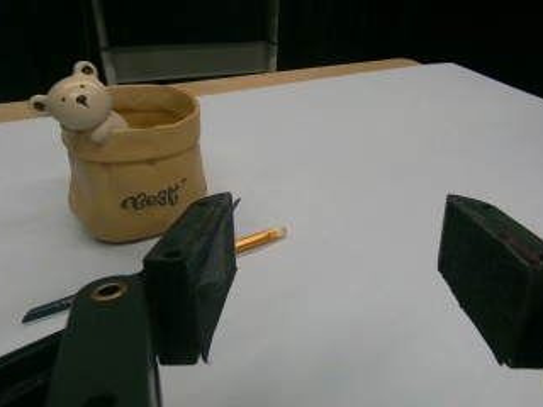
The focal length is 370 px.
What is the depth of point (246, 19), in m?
1.708
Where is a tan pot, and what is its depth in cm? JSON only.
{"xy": [138, 182], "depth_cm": 20.9}
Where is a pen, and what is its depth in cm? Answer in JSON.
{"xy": [265, 236], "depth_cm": 24.4}
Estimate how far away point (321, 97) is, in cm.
46.3
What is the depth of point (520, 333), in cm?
7.1
